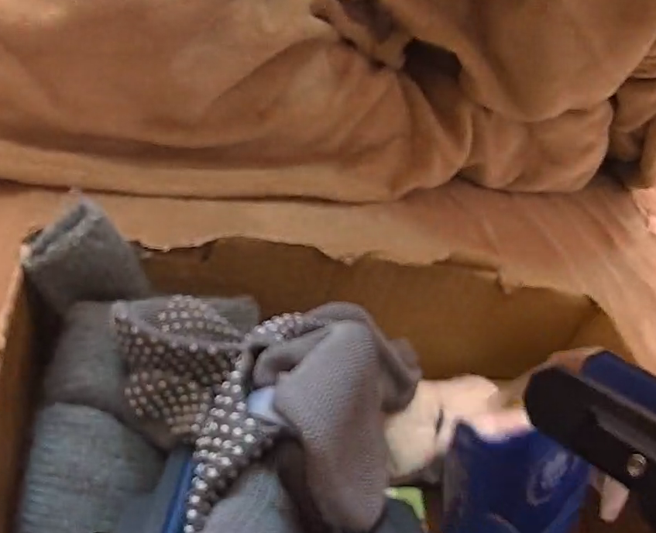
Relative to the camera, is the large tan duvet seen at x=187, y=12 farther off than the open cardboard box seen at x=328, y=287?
yes

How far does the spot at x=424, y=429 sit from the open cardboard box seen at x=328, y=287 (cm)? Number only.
6.3

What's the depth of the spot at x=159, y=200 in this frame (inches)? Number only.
10.3

